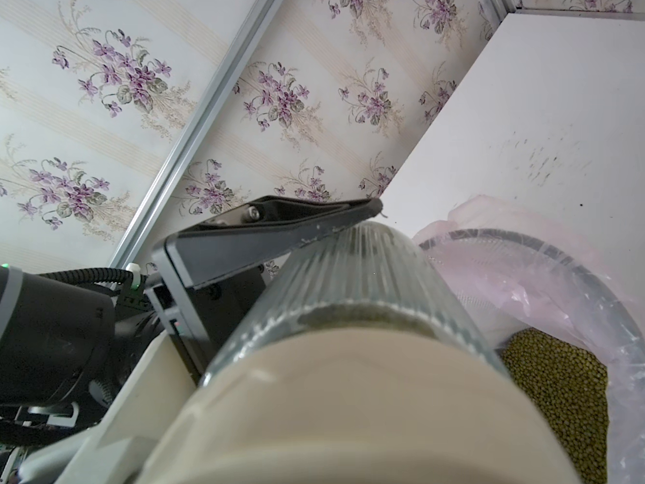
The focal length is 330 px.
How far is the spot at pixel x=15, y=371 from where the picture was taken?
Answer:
15.3 centimetres
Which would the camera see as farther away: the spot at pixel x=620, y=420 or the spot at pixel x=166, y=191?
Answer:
the spot at pixel x=166, y=191
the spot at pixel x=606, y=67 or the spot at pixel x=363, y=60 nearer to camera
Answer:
the spot at pixel x=606, y=67
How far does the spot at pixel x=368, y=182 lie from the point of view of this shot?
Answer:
79.1 centimetres
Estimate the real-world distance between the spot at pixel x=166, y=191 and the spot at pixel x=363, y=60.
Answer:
43.5 centimetres
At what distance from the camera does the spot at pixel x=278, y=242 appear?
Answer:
13.2 centimetres
